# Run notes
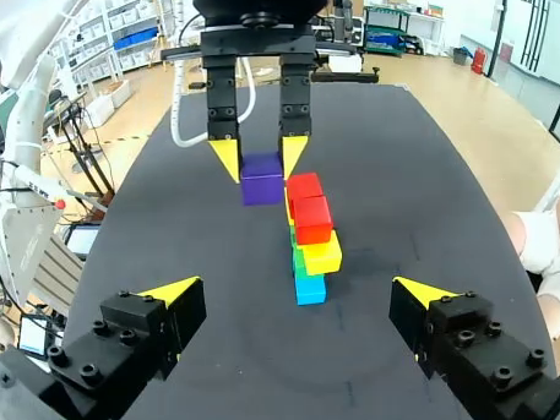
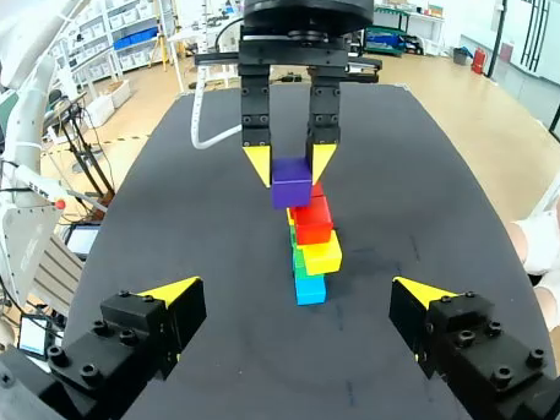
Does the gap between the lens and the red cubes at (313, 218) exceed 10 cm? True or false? True
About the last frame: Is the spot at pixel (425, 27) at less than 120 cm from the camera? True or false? False
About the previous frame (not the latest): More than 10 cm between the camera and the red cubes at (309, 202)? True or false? True
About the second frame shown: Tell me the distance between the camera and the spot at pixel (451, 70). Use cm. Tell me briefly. Its depth is about 286.1 cm.
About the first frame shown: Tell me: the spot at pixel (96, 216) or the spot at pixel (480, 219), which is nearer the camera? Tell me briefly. The closer one is the spot at pixel (480, 219).
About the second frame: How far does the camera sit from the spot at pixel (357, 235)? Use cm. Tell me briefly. The camera is 33.4 cm from the spot at pixel (357, 235).
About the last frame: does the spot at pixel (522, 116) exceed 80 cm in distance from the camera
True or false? True
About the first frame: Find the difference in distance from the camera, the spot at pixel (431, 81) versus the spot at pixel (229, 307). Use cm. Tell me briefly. It's 224.0 cm farther away.
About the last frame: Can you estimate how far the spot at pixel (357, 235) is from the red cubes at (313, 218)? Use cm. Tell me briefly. The distance is about 14.5 cm.
